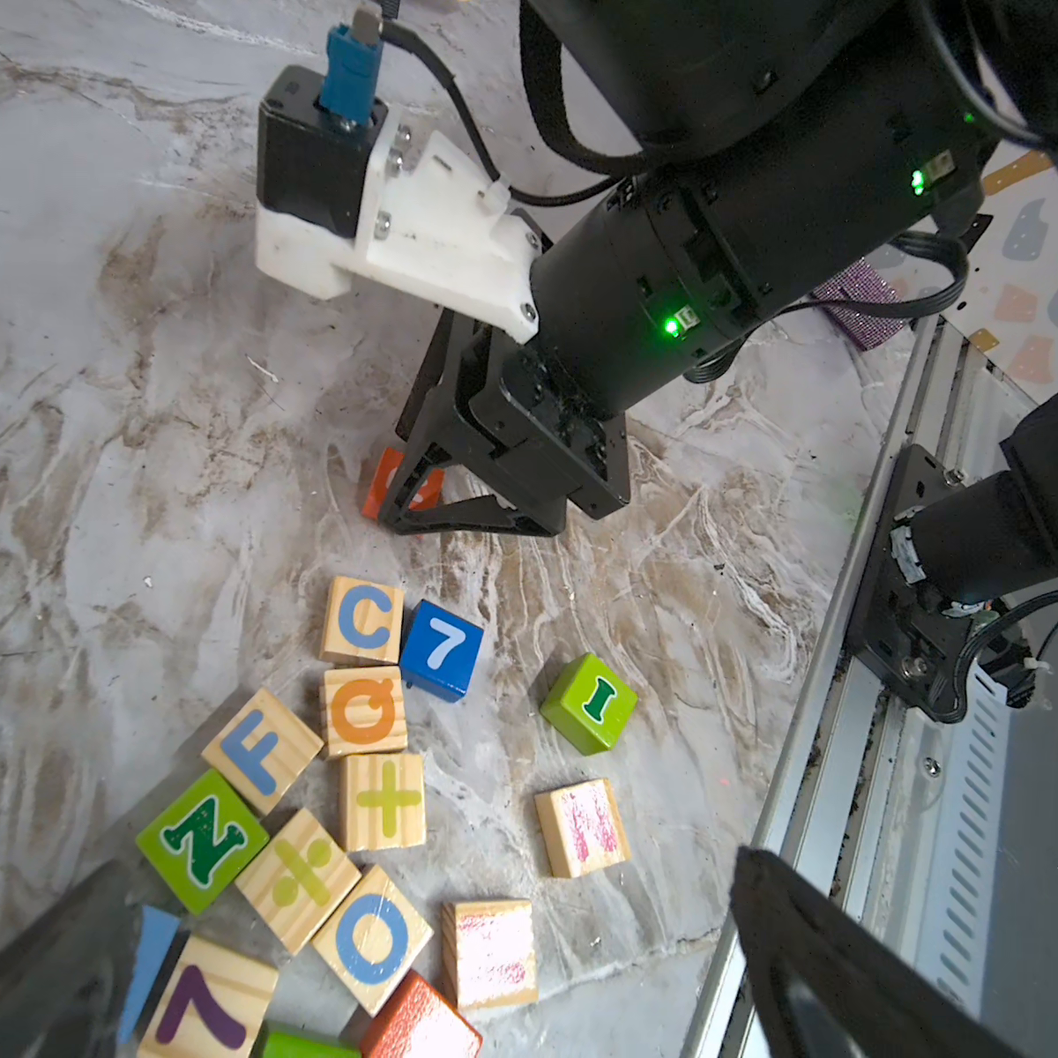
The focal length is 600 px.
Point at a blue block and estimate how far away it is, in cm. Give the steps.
Location: (437, 666)
Opposite edges: (428, 690), (453, 615)
Apparent size = sqrt((453 - 428)^2 + (690 - 615)^2) = 79 px
Physical size: about 3.0 cm
Depth = focal length * physical size / apparent size = 600 * 3.0 / 79 = 22.8 cm
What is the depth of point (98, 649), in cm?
21.2
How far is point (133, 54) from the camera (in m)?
0.33
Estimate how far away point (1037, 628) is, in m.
0.42
